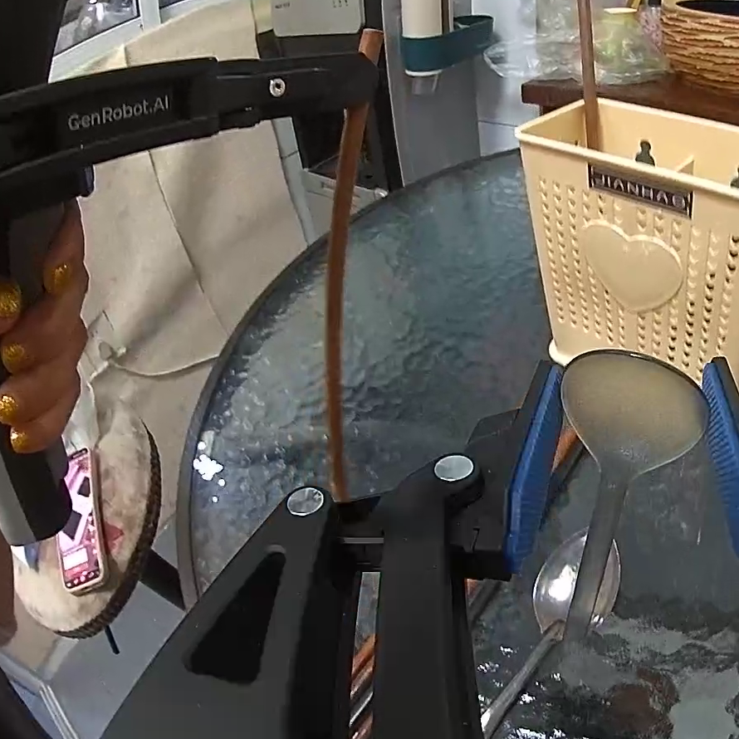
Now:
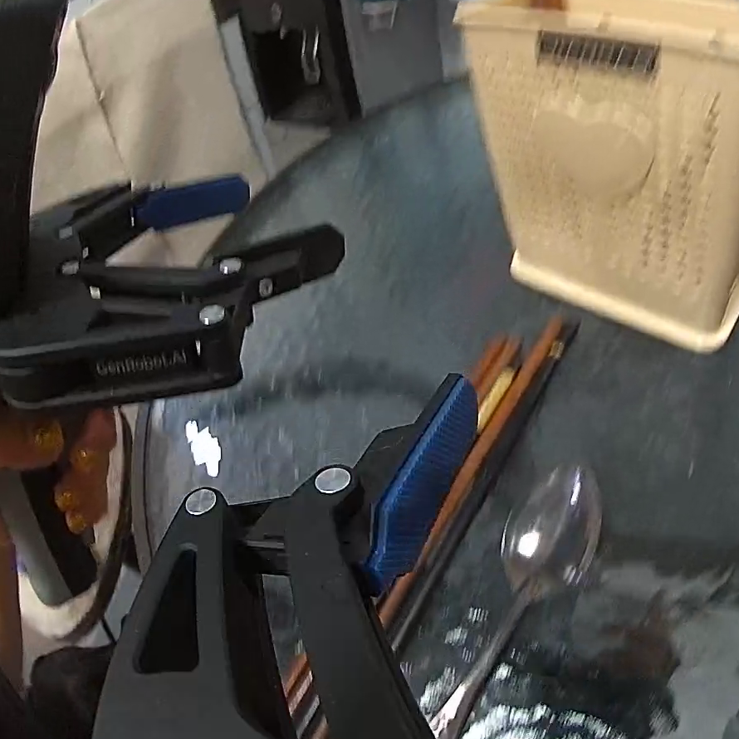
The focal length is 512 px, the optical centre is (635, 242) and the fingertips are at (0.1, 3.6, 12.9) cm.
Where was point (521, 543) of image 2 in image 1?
[551, 588]
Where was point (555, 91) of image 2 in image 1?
[599, 215]
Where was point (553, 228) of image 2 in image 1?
[589, 328]
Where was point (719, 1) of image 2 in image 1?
out of view
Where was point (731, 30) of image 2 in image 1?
out of view
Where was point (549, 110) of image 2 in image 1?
[593, 230]
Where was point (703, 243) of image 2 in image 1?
[721, 352]
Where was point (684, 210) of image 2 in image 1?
[706, 324]
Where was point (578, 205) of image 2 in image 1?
[612, 312]
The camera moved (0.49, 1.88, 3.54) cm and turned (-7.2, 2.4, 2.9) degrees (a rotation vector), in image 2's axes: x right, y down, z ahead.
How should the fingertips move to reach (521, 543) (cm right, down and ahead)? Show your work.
Same point in image 1: (551, 588)
Lens distortion: too large to triangulate
Estimated depth ≈ 16.0 cm
Right of the camera ≈ -4.2 cm
Down from the camera ≈ 11.0 cm
From the fingertips = (right, down, depth) - fingertips = (-4.2, 11.0, 16.0) - (0.1, 3.6, 12.9) = (-4.3, 7.4, 3.1) cm
Is that point where the fingertips would close? no
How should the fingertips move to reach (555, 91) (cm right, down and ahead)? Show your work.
Same point in image 1: (599, 215)
Lens distortion: too large to triangulate
Estimated depth ≈ 19.6 cm
Right of the camera ≈ -3.2 cm
Down from the camera ≈ -6.0 cm
From the fingertips = (right, down, depth) - fingertips = (-3.2, -6.0, 19.6) - (0.1, 3.6, 12.9) = (-3.3, -9.6, 6.7) cm
Is that point where the fingertips would close? no
